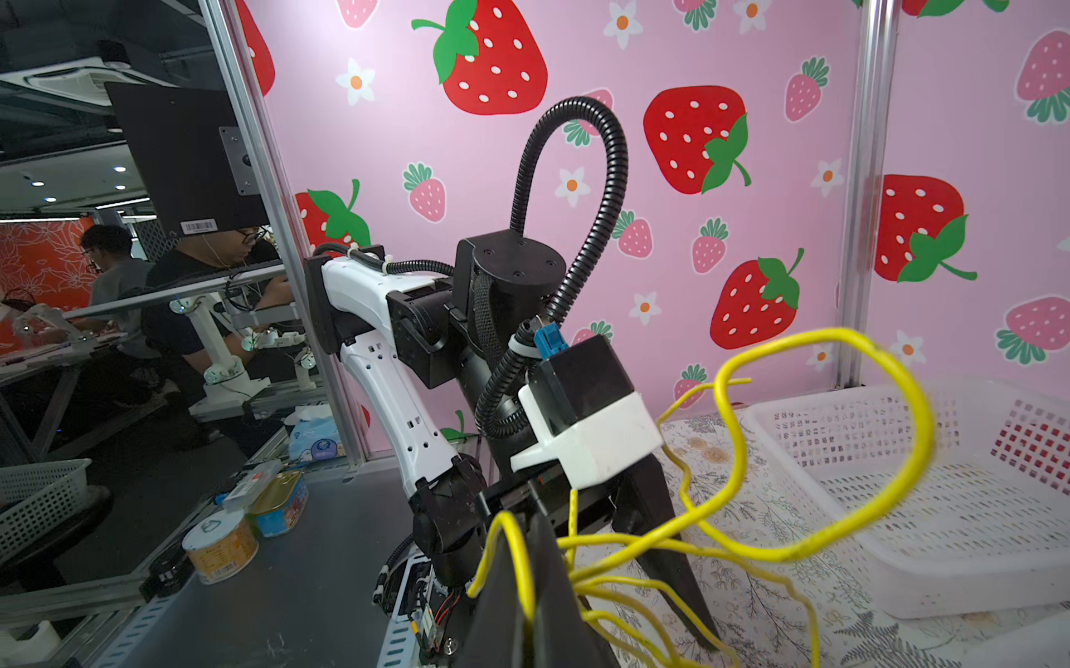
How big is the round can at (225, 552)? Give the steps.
Physical size ~ 9.0 cm
Edges: (206, 518), (236, 573)
Size in the image = sqrt((236 - 206)**2 + (573 - 518)**2) = 63 px
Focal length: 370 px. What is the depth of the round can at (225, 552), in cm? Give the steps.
Distance from the camera = focal length * physical size / size in the image = 370 * 9.0 / 63 = 52.9 cm
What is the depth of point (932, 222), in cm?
59.6
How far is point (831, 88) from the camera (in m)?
0.644
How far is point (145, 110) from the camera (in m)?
0.587
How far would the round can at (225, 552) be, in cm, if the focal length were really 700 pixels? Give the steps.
Distance from the camera = focal length * physical size / size in the image = 700 * 9.0 / 63 = 100.0 cm
